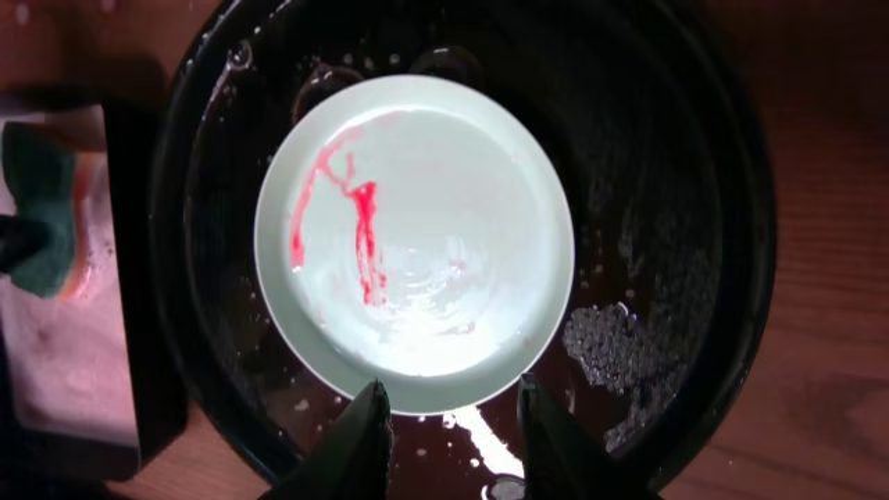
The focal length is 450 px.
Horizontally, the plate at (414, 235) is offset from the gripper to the left.
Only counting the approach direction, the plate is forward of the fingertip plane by 167mm.
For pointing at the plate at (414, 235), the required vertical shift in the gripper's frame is down.
